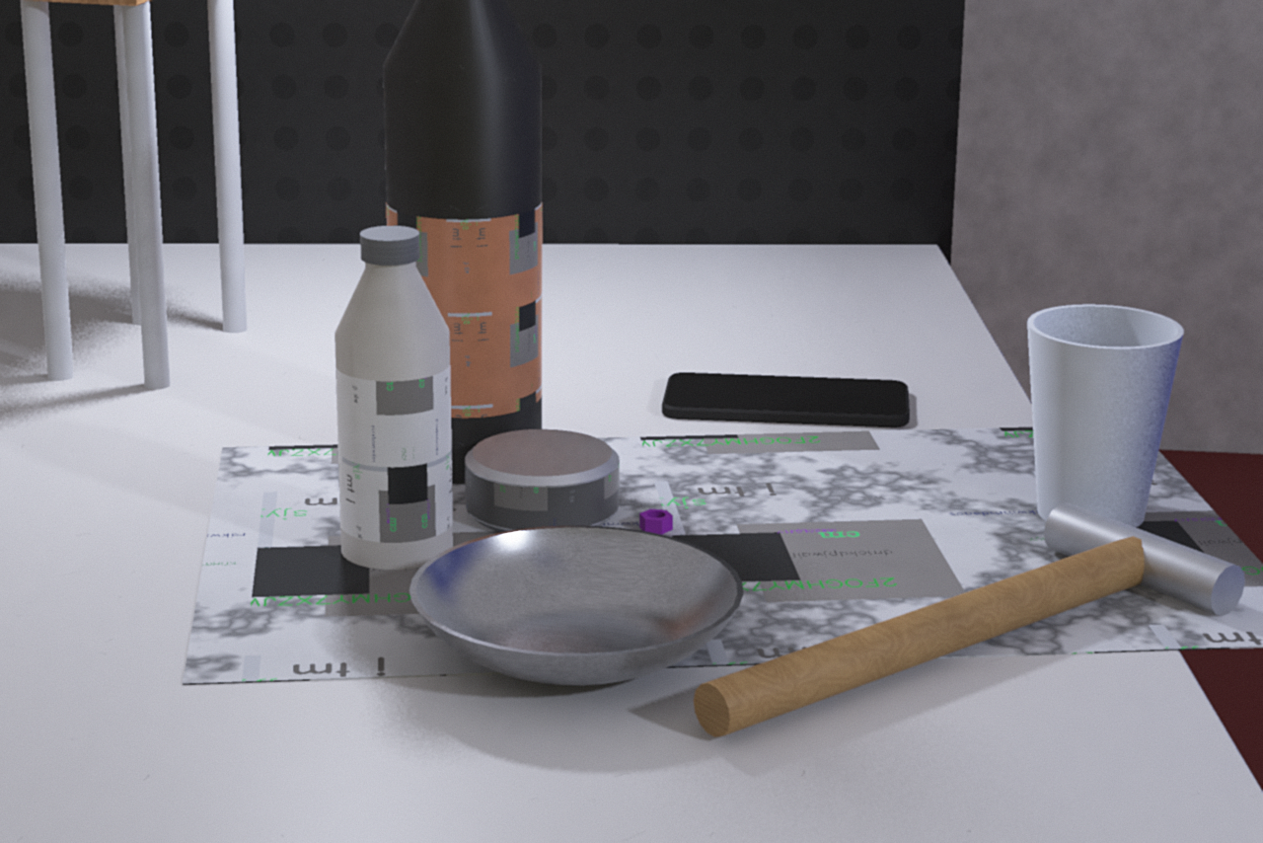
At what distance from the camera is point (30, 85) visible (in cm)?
148.5

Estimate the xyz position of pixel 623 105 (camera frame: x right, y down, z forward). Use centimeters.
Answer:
(-0.6, -24.3, 184.8)

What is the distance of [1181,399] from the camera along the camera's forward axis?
4.049m

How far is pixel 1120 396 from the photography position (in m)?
1.274

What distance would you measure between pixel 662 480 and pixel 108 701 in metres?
0.392

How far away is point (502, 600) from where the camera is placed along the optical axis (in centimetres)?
119.0

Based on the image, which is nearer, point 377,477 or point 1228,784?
point 1228,784

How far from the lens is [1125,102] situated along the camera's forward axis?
153.48 inches

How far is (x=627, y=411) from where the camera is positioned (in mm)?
1500

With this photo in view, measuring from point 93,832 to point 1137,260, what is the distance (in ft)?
10.518

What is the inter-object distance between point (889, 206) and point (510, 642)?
81.7cm

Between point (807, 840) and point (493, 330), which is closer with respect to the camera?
point (807, 840)

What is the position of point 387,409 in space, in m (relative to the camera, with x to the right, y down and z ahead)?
(-0.124, -0.006, 1.222)

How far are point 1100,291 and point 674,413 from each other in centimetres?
264.0

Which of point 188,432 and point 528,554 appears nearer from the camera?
point 528,554

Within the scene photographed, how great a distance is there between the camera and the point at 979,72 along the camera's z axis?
12.823 ft

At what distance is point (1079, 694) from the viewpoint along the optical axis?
111.9 cm
